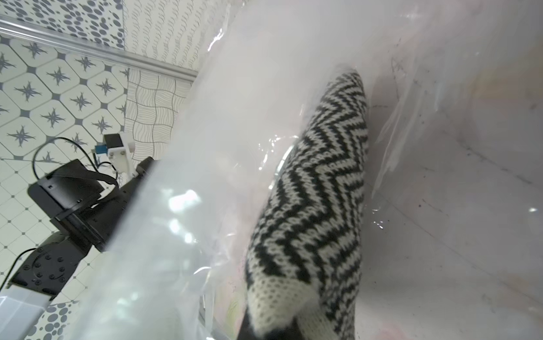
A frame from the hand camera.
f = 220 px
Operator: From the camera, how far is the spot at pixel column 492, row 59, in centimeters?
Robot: 16.0
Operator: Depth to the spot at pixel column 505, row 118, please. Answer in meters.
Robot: 0.153
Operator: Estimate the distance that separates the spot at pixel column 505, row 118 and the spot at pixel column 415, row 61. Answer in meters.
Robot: 0.082
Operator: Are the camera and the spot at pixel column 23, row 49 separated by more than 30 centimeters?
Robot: yep
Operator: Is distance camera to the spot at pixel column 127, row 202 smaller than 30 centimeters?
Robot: nope
